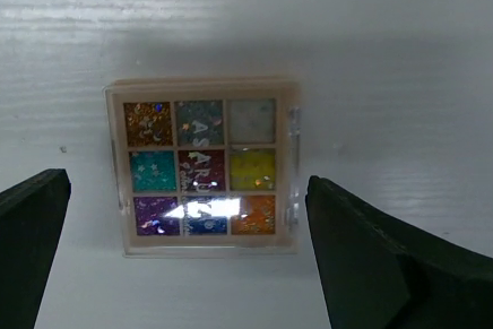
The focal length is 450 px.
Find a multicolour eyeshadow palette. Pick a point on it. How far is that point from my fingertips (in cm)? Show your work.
Where the fingertips would meet: at (184, 184), depth ≈ 14.9 cm
Multicolour eyeshadow palette: at (202, 166), depth ≈ 17.1 cm
Forward = object depth - fingertip depth = 17.1 - 14.9 = 2.2 cm
Right of the fingertips ≈ 0.6 cm
Down from the fingertips ≈ -0.4 cm
Distance = √(forward² + right² + down²) = √(2.2² + 0.6² + (-0.4)²) = 2.3 cm
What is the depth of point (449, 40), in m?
0.15
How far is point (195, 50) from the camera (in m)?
0.16
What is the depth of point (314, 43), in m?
0.16
